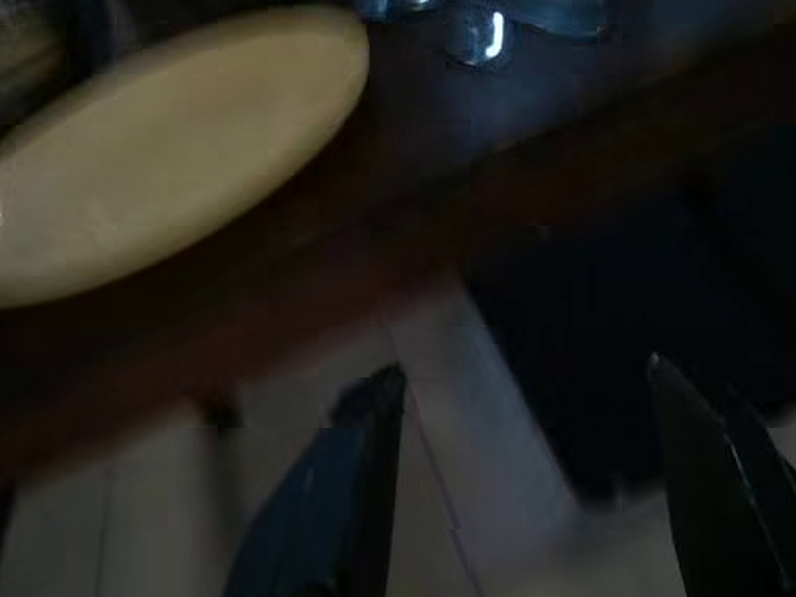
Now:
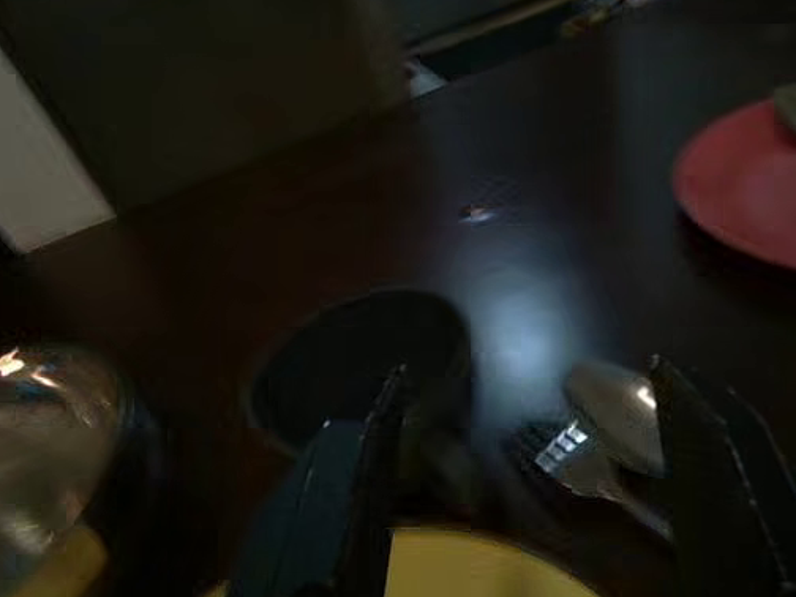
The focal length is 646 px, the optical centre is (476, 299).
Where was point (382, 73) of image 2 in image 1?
out of view
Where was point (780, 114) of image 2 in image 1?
out of view
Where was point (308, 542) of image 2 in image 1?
on the gripper
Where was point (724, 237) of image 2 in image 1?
out of view
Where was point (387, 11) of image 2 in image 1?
out of view
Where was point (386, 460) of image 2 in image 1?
on the gripper
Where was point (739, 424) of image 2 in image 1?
on the gripper
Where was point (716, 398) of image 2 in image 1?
on the gripper
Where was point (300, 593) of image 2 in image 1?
on the gripper
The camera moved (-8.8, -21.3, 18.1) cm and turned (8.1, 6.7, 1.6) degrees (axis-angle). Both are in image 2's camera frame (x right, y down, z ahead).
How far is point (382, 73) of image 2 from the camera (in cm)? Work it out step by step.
Match in image 1: out of view, so can't triangulate
Estimated depth ≈ 106.3 cm
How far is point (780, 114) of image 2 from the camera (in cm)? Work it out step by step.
Match in image 1: out of view, so can't triangulate
Estimated depth ≈ 45.1 cm
